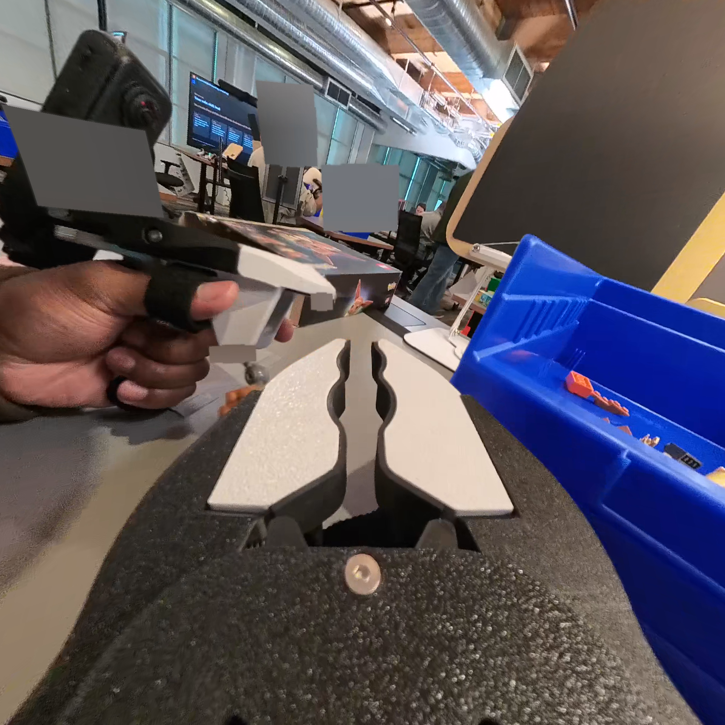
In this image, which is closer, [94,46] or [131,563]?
[131,563]

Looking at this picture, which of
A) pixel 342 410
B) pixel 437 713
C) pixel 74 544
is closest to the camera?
pixel 437 713

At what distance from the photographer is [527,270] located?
0.438 ft

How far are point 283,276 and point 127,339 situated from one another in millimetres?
97

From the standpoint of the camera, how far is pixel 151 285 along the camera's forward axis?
0.15m

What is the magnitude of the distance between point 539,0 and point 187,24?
5.04 metres

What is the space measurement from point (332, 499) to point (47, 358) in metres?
0.18

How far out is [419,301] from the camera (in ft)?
9.18

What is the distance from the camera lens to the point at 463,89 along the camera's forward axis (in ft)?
16.37

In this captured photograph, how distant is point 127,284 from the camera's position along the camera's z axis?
14.8 centimetres

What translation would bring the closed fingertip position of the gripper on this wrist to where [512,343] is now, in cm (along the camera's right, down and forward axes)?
(8.4, -0.2, 2.4)

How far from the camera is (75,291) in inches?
5.69

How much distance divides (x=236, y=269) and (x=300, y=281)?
0.107 ft

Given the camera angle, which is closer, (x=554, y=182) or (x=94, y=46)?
(x=94, y=46)

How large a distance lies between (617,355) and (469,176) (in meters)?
2.12

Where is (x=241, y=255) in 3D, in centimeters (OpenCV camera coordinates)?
(-6.1, -5.4, 15.4)

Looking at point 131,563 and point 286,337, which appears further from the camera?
point 286,337

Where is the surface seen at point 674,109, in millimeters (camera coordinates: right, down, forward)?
(406, -328, 395)

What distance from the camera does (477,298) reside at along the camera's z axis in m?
1.80

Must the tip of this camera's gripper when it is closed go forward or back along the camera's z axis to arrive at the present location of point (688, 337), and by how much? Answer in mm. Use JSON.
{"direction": "forward", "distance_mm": 137}

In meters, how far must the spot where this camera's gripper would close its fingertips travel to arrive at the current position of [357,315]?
0.39

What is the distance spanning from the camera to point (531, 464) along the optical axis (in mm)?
74

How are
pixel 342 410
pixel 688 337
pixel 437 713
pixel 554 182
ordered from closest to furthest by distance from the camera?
pixel 437 713
pixel 342 410
pixel 688 337
pixel 554 182

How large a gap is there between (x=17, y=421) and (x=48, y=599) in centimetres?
11.4

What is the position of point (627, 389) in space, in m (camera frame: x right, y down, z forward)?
(0.273, 0.028, 0.314)

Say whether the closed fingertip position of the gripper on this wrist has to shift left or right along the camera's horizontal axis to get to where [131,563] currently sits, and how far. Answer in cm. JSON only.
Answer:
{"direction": "left", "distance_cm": 4.0}

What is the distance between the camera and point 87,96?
0.495ft
